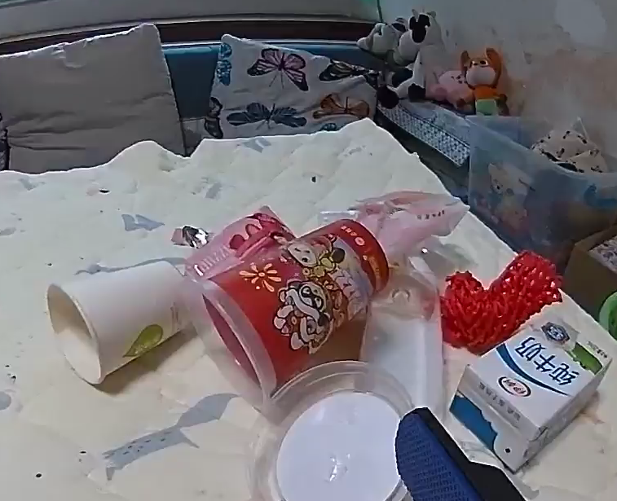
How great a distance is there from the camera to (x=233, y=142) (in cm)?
71.1

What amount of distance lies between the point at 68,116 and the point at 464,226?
1.359 meters

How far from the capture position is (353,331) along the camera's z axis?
1.027 feet

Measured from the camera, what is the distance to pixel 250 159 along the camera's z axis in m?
0.670

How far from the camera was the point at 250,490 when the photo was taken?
249 mm

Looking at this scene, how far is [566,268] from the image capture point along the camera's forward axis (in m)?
1.089

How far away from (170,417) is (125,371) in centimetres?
5.4

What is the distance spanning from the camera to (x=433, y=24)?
1677 millimetres

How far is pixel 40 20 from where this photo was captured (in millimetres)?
1929

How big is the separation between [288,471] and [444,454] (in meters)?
0.189

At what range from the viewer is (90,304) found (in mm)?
284

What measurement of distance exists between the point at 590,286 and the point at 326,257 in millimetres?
922

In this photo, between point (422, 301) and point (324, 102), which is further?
point (324, 102)

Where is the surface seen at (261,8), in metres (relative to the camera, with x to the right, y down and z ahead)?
(-0.179, -1.189, 2.268)

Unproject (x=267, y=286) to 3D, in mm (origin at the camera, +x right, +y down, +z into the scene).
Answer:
(-22, 20, 277)

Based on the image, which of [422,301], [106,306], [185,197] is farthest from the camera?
[185,197]

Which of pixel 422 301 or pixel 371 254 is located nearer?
pixel 371 254

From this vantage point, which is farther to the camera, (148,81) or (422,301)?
(148,81)

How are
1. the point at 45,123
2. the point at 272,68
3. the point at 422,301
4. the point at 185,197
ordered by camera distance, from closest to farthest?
the point at 422,301 < the point at 185,197 < the point at 45,123 < the point at 272,68

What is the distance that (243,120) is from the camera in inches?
64.77

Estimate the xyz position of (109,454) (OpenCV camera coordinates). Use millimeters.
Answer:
(-110, 118, 255)

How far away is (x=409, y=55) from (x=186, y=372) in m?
1.705

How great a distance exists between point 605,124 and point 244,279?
129.0cm
